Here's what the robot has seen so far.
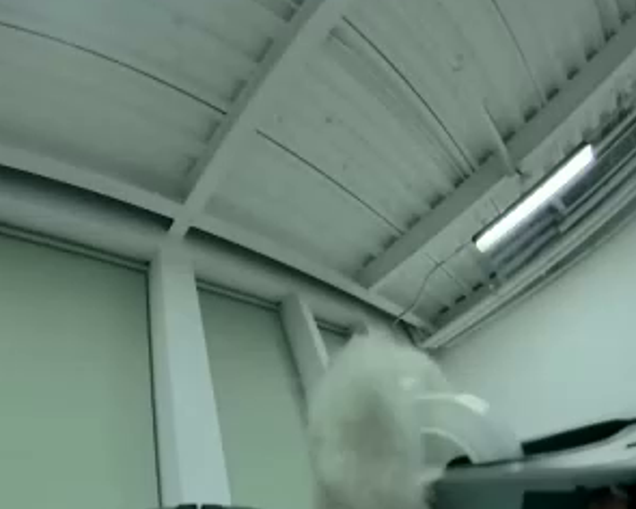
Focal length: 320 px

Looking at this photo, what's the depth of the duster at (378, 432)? 14.9 cm
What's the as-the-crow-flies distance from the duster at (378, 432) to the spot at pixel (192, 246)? 175.3 cm
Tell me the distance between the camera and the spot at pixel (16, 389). 72.3 cm
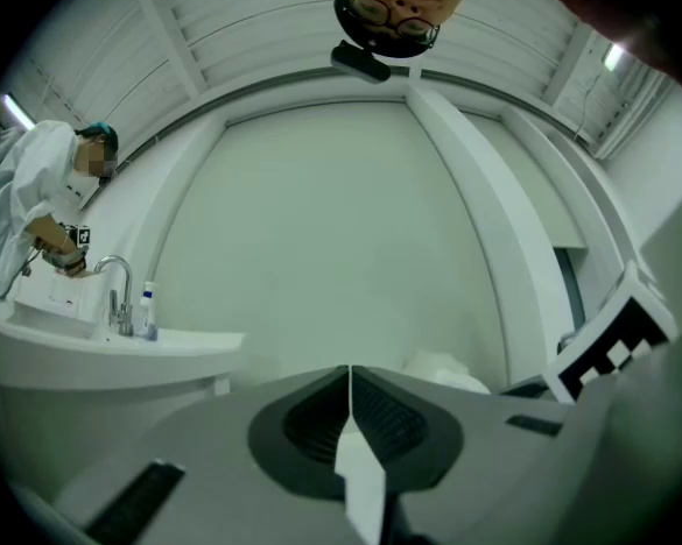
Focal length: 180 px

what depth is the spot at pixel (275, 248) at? 62.6 cm
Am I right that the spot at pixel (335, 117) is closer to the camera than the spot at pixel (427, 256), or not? nope
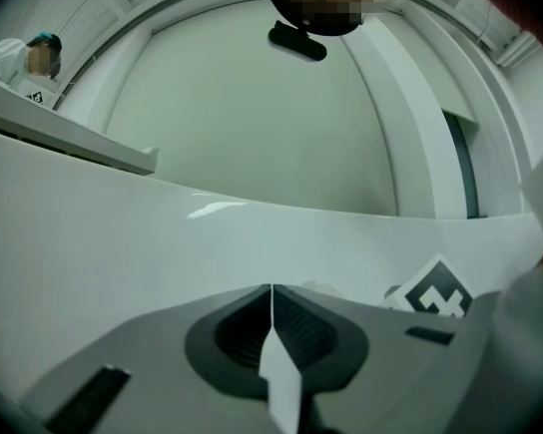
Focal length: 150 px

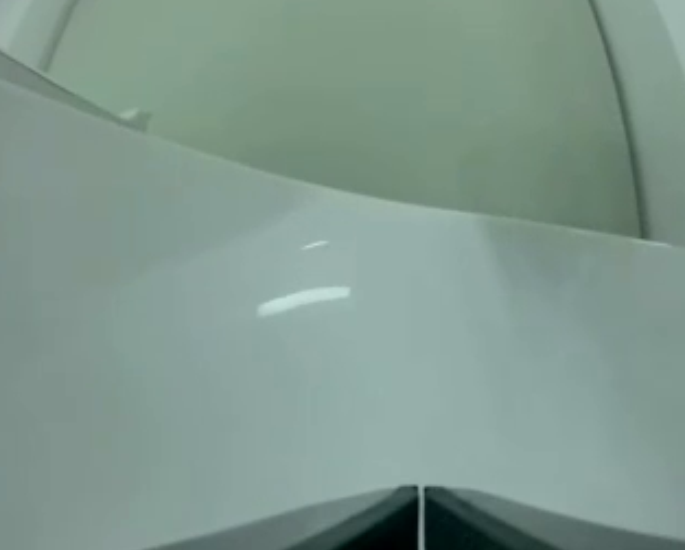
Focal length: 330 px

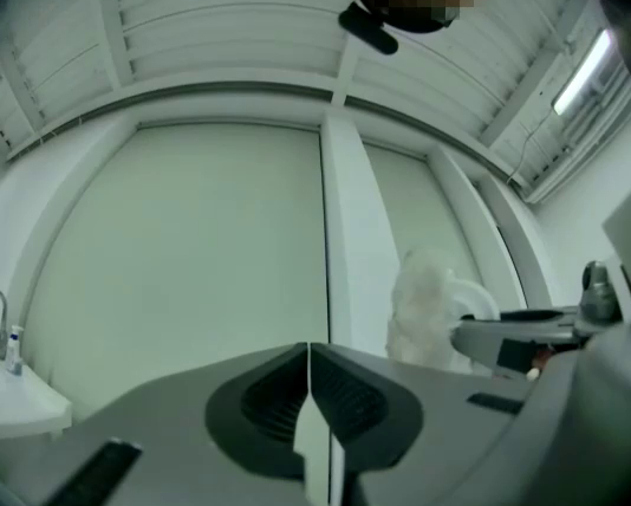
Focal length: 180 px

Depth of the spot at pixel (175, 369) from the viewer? 55.9 cm
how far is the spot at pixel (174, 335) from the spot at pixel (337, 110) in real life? 182.9 cm
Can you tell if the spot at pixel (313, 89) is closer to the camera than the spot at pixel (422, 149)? yep
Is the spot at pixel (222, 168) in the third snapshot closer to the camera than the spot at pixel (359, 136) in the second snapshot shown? yep
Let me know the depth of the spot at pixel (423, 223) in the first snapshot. 256.8 cm
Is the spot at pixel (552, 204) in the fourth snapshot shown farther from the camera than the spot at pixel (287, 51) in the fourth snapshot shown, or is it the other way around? the spot at pixel (287, 51) in the fourth snapshot shown
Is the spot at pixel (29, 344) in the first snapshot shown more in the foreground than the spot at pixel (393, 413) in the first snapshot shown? nope
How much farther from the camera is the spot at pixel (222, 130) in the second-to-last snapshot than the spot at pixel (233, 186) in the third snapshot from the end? 10.3 cm
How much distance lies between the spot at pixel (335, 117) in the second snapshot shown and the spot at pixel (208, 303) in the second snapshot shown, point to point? 117.8 cm
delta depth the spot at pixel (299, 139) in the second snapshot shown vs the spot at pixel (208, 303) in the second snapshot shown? 24.8 cm
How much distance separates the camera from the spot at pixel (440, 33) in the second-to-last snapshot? 54.0 cm
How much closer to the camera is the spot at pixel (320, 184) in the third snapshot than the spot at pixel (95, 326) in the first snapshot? 66.8 cm
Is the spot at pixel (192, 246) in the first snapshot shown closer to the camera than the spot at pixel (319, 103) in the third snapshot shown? nope
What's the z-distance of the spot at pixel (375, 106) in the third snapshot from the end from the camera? 46.4 cm
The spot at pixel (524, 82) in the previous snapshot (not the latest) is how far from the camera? 50.0 cm
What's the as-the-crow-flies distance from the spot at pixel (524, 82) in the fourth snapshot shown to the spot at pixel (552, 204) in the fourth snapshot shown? 23.7 cm
